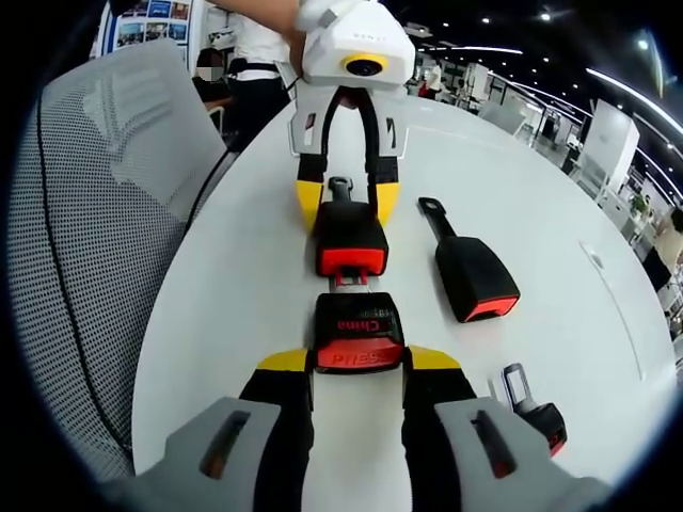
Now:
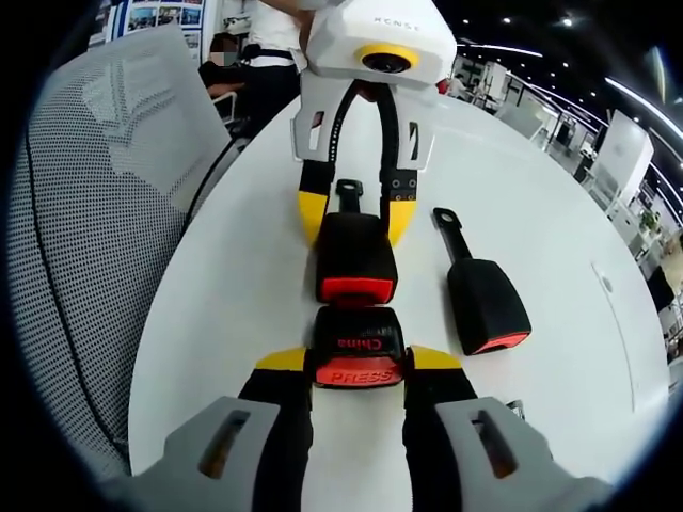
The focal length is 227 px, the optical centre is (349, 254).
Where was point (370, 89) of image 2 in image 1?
[352, 95]
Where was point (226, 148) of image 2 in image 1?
[222, 158]
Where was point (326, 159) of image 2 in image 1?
[319, 152]
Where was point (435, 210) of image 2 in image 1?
[420, 199]
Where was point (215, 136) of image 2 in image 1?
[210, 145]
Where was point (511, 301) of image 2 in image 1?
[498, 270]
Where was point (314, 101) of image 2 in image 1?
[307, 105]
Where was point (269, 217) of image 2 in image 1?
[267, 213]
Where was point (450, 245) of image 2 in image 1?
[436, 228]
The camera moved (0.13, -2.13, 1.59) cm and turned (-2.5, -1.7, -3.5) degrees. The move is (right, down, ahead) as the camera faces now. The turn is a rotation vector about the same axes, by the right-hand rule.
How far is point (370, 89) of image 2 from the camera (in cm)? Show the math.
Same point in image 1: (352, 95)
Lens distortion: too large to triangulate
Estimated depth: about 13.7 cm
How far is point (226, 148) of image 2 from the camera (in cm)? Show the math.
Same point in image 1: (222, 158)
Lens distortion: too large to triangulate
Estimated depth: about 26.8 cm
